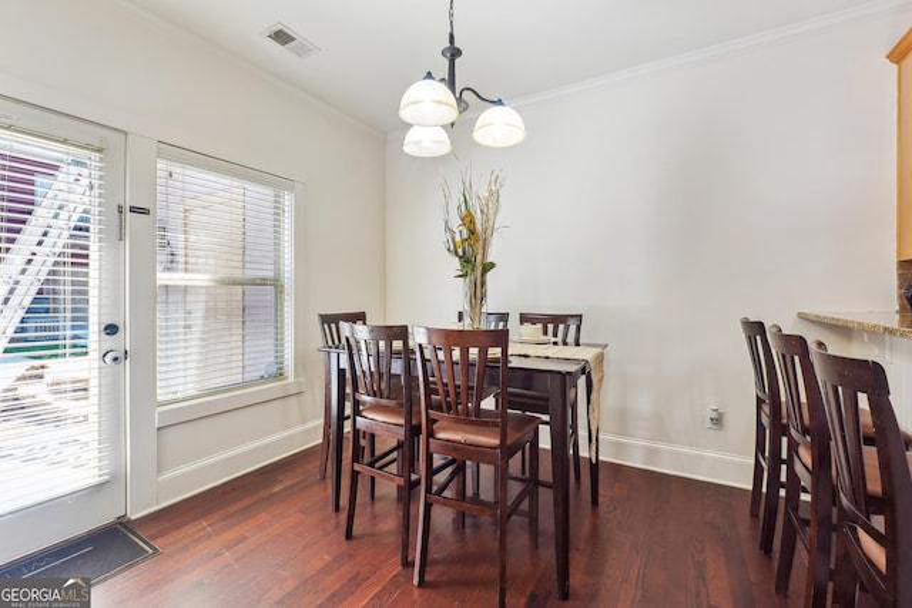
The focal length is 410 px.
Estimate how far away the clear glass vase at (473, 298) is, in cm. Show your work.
Opposite edges: (475, 274), (474, 328)
Physical size ~ 28.0 cm
Apparent size = sqrt((475 - 474)**2 + (328 - 274)**2) = 54 px
Distance from the camera = focal length * physical size / apparent size = 410 * 28.0 / 54 = 212.6 cm
